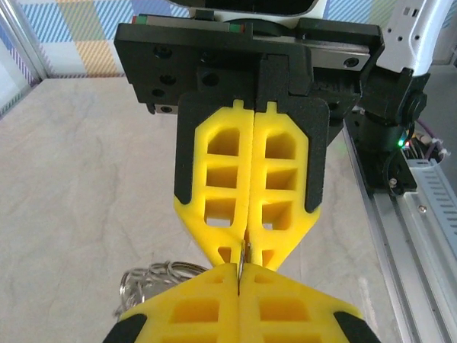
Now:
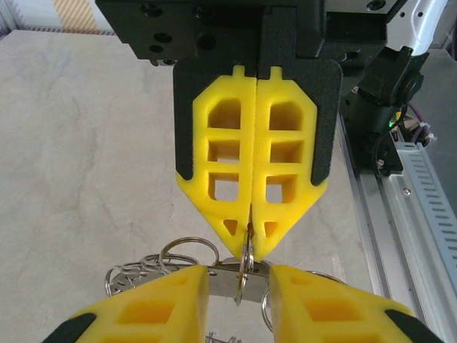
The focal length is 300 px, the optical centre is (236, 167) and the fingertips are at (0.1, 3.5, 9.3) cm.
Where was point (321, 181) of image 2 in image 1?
[315, 208]
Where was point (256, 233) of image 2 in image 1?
[252, 261]
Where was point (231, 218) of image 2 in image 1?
[226, 245]
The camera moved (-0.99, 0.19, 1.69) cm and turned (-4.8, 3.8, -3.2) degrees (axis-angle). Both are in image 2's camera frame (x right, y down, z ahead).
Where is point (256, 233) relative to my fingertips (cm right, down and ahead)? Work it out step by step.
In image 1: (252, 261)
Lens distortion: small
With the camera's turn undone = (252, 261) rotated by (4.8, -3.8, 3.2) degrees = (227, 234)
Shift in x = 227 − 256 = -29 px
Pixels from centre = 227 − 236 = -9 px
Depth = (focal length × move right − pixels from centre × move ahead) ÷ shift = (300 × (-0.99) − (-9) × 1.69) ÷ (-29) = (-297 − (-15.21)) ÷ (-29) = -281.79 ÷ (-29) = 9.7 cm
Right of the camera = (x − centre x) × depth ÷ focal length = (256 − 236) × 9.7 ÷ 300 = 0.6 cm
Down from the camera = (y − centre y) × depth ÷ focal length = (233 − 167) × 9.7 ÷ 300 = 2.1 cm
From the fingertips = (right, down, depth) − fingertips = (0.6, 2.1, 9.7) − (0.1, 3.5, 9.3) = (0.5, -1.4, 0.4) cm
Between the fingers? maybe
